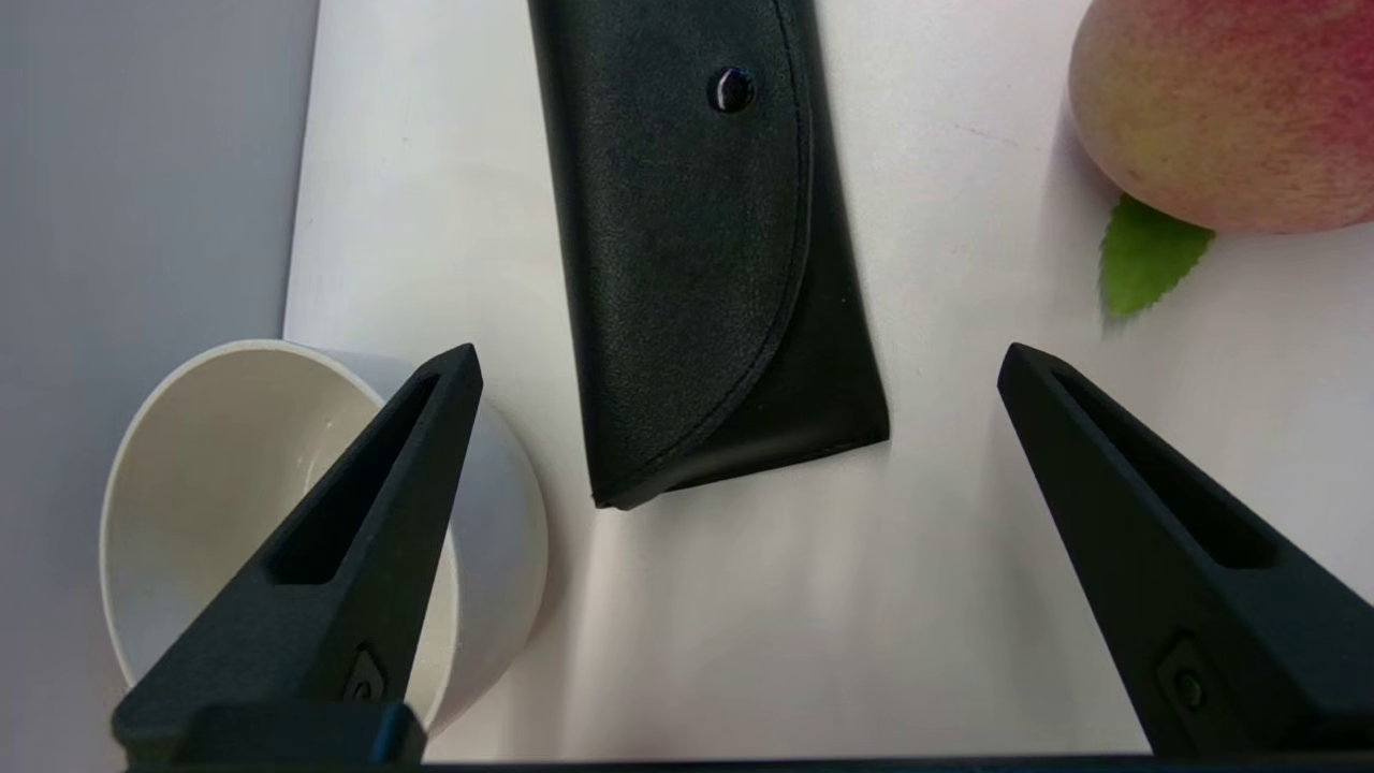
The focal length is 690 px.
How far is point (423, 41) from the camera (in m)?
0.222
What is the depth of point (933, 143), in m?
0.170
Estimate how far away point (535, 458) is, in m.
0.209
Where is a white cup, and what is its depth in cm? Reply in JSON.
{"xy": [216, 483], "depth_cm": 21.7}
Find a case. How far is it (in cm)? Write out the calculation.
Location: (698, 246)
Endpoints: (562, 257), (847, 220)
Span in pixels = √((847 - 562)² + (257 - 220)²) = 287 px
Real span ≈ 6.7 cm
Depth = focal length · real span / span in pixels = 690 · 6.7 / 287 = 16.1 cm
